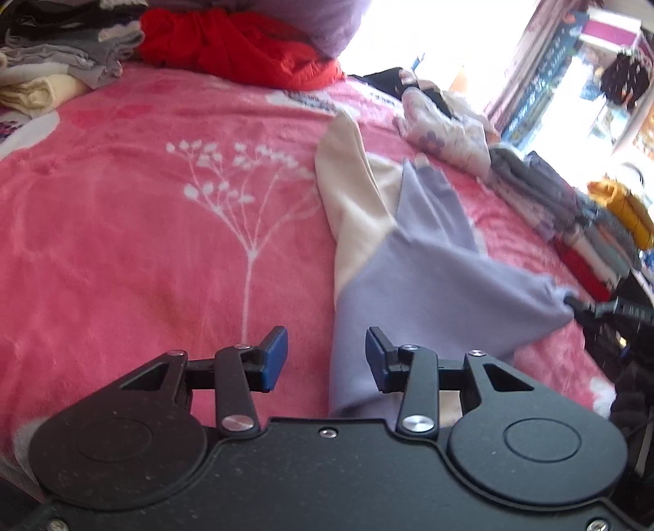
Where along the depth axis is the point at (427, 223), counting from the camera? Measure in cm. 32.9 cm.
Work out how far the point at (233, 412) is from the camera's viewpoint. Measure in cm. 6.3 cm.
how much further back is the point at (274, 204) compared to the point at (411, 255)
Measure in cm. 3.9 cm.
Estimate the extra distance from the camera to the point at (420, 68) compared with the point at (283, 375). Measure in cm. 270.5 cm.
